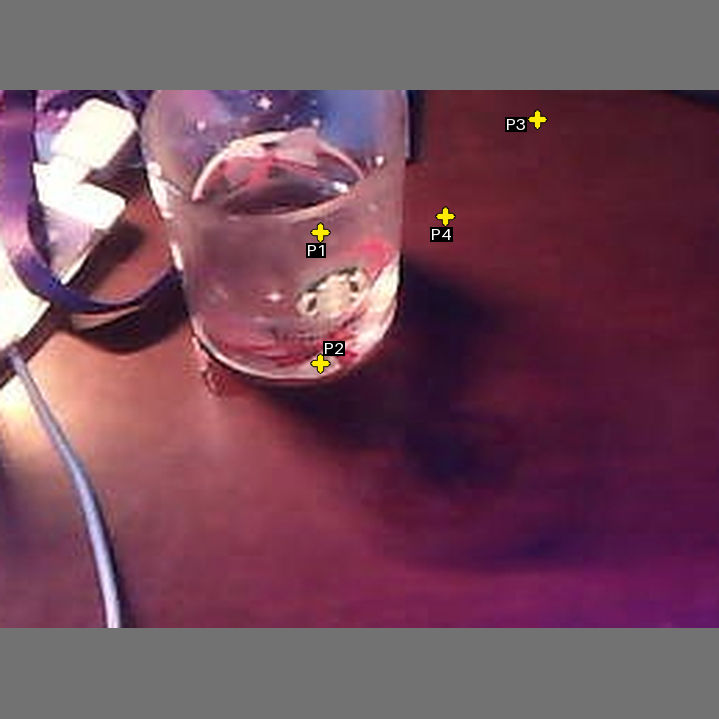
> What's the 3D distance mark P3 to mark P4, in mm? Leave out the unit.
61
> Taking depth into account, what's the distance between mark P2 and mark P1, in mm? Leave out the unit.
67
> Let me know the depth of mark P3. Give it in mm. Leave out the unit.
491
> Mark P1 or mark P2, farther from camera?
mark P2
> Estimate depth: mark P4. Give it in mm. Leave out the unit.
465
